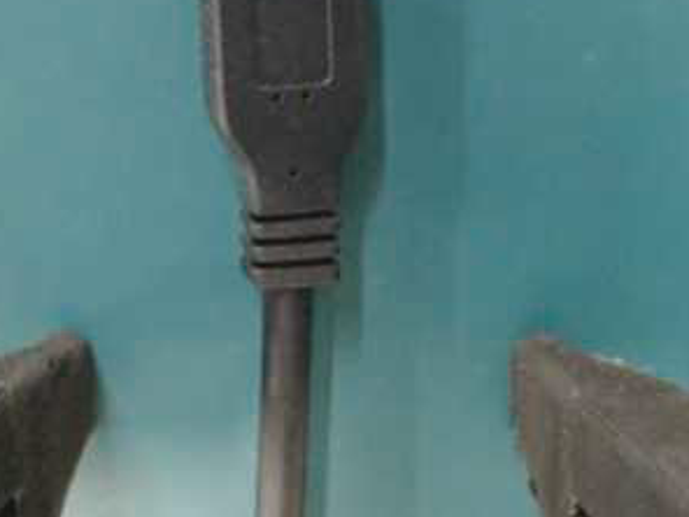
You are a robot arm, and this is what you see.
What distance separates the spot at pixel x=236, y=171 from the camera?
It's about 15.8 cm away.
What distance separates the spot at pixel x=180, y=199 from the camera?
It's about 15.9 cm away.
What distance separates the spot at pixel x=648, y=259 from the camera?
It's about 16.3 cm away.
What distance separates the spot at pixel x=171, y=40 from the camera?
It's about 15.5 cm away.
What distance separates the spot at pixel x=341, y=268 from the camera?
It's about 16.2 cm away.
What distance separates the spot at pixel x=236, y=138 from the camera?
It's about 14.8 cm away.
